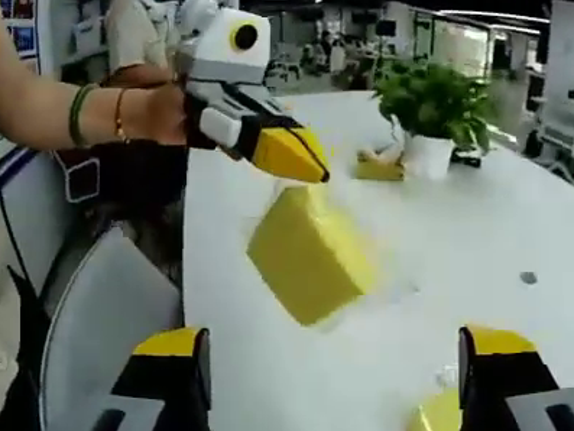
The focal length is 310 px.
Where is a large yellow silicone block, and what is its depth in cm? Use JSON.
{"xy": [307, 249], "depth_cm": 20.1}
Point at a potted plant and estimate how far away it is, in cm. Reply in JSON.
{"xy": [441, 107], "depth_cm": 72.3}
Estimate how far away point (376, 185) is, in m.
0.812
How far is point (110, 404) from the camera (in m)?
0.049
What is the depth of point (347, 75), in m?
5.759
